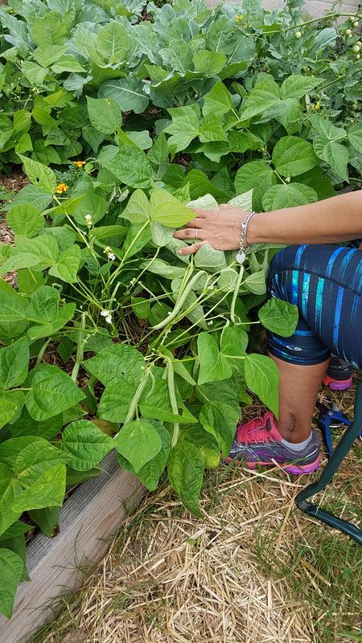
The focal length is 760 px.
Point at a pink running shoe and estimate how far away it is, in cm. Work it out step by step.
Position in the image: (272, 448)
Opposite edges: (235, 436), (318, 460)
Span in the image = sqrt((318 - 235)**2 + (460 - 436)**2) = 86 px
Physical span ~ 23.0 cm
Depth = focal length * physical span / span in the image = 760 * 23.0 / 86 = 203.3 cm
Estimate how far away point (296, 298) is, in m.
1.774
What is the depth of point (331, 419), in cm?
212.8
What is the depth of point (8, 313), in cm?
158.7
